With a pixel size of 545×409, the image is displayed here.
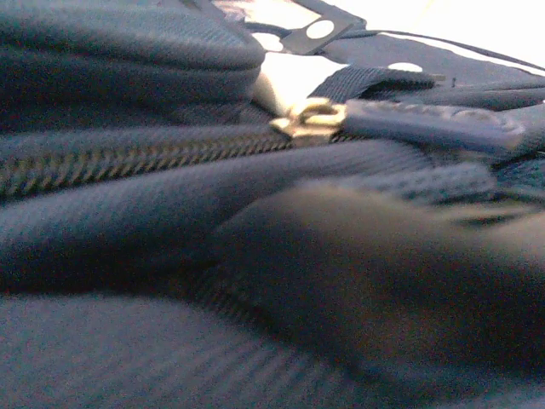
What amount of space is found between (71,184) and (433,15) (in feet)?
1.997

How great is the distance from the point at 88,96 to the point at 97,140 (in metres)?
0.014

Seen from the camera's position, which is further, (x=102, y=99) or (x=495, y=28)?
(x=495, y=28)

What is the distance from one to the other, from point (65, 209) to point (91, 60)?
0.109 feet

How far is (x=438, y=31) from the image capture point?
521 mm

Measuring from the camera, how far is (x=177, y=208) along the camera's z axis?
0.069 meters

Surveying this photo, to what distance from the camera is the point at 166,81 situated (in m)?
0.083

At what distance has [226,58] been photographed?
9.0cm

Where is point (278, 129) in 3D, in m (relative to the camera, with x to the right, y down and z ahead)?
(0.002, -0.020, 0.088)

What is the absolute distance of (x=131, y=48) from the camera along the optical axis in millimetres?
75

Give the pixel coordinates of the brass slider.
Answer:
(308,118)

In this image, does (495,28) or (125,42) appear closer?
(125,42)

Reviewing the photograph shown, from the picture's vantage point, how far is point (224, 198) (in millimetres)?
72

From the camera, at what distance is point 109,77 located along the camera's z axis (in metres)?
0.076

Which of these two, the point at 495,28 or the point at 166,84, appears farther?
the point at 495,28

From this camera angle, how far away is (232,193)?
2.84 inches

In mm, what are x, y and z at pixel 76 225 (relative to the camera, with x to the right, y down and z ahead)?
(-38, 4, 64)
